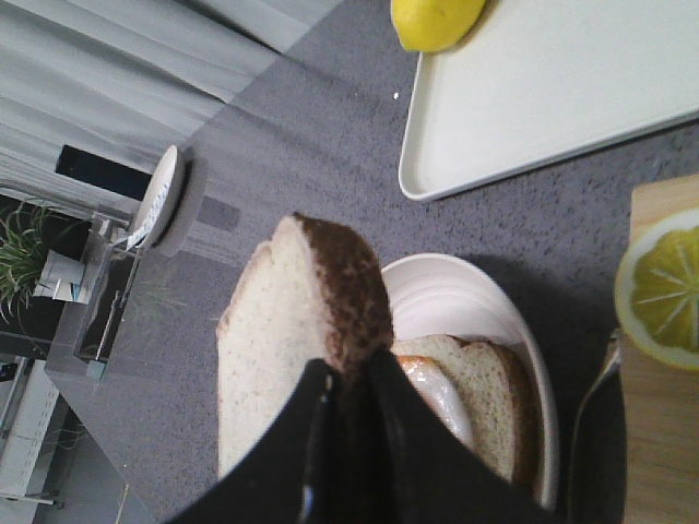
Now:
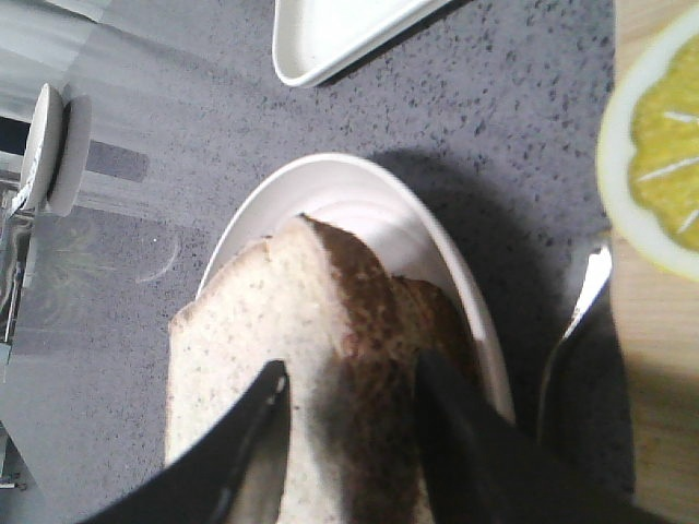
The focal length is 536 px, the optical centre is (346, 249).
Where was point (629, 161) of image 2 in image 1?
[632, 291]
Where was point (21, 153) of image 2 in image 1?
[138, 198]
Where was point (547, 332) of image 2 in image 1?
[583, 386]
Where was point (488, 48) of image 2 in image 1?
[556, 202]
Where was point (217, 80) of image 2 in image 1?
[344, 177]
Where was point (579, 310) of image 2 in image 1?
[601, 373]
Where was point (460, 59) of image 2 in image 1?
[536, 204]
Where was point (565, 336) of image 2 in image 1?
[593, 389]
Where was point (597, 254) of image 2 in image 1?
[613, 341]
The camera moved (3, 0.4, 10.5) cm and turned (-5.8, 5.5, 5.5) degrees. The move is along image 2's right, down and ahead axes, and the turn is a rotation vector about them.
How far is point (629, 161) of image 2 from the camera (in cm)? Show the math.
Same point in image 1: (632, 291)
Lens distortion: small
Without the rotation = (632, 291) rotated by (5.8, -5.5, -5.5) degrees = (569, 212)
Disparity in x = 569 − 629 = -60 px
Pixels from centre = 569 − 346 = 223 px
Depth = (focal length × move right − pixels from centre × move ahead) / disparity = (536 × 3 − 223 × 10.5) / (-60) = (1608 − 2341.5) / (-60) = -733.5 / (-60) = 12.2 cm
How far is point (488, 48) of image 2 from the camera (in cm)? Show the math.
Same point in image 1: (556, 202)
Lens distortion: small
Without the rotation = (556, 202) rotated by (5.8, -5.5, -5.5) degrees = (494, 132)
Disparity in y = 132 − 48 = 84 px
Pixels from centre = 132 − 249 = -117 px
Depth = (focal length × move down − pixels from centre × move ahead) / disparity = (536 × 0.4 − (-117) × 10.5) / 84 = (214.4 − (-1228.5)) / 84 = 1442.9 / 84 = 17.2 cm
